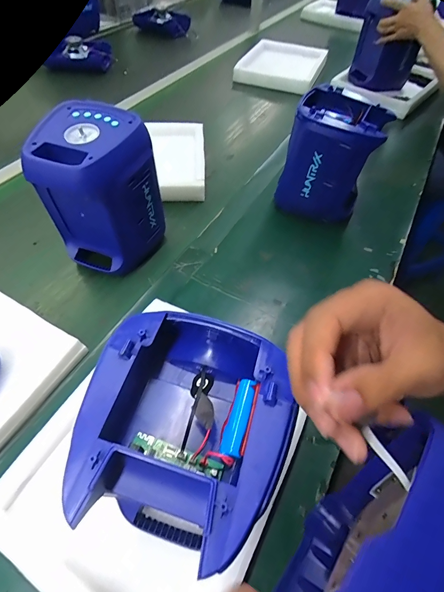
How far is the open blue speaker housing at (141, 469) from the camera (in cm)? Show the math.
Edge pixels: (228, 324), (149, 533)
Real size ≈ 18.7 cm
Size in the image = sqrt((228 - 149)^2 + (533 - 324)^2) = 223 px
Focal length ≈ 320 px
Distance from the camera = focal length * real size / size in the image = 320 * 18.7 / 223 = 26.8 cm
